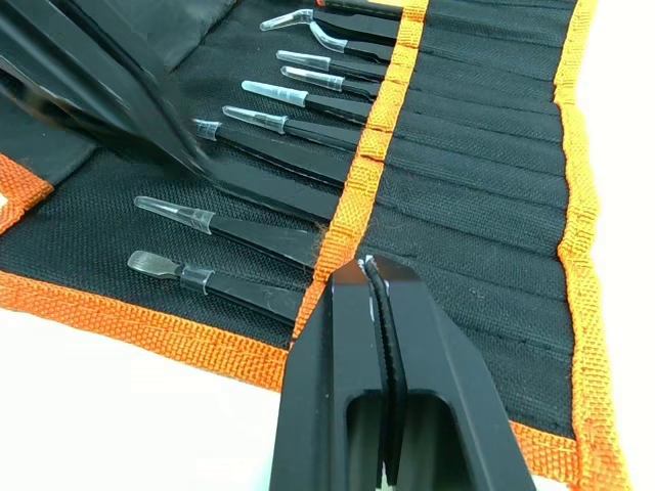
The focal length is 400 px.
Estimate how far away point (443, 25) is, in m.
0.172
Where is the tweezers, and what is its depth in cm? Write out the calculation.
Location: (353, 26)
Opposite edges: (275, 17), (397, 32)
Size in the image = sqrt((397 - 275)**2 + (32 - 17)**2) = 123 px
Real size ~ 5.5 cm
Depth = focal length * real size / size in the image = 400 * 5.5 / 123 = 17.9 cm
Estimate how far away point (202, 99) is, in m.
0.150
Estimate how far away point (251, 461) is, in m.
0.088
